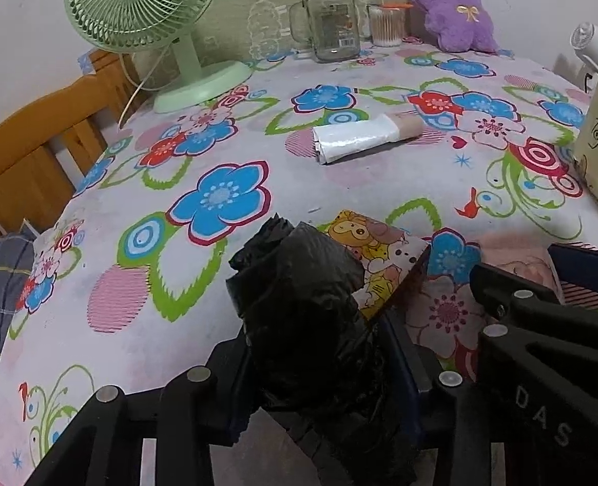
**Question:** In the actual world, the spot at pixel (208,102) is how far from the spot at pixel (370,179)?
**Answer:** About 12.2 inches.

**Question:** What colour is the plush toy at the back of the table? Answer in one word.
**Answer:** Purple

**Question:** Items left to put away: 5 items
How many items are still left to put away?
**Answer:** 5 items

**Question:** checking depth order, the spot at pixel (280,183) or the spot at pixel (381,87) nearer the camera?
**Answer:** Looks like the spot at pixel (280,183).

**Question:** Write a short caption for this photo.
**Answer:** A robot gripper holds a crumpled black plastic bag above a flowery tablecloth.

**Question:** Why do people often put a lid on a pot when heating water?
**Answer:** A lid keeps the heat in, so the water boils sooner.

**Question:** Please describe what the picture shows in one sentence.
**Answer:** A black gripper is holding a black plastic bag over a table with a floral cover, with a fan, a glass jar and a soft toy towards the back.

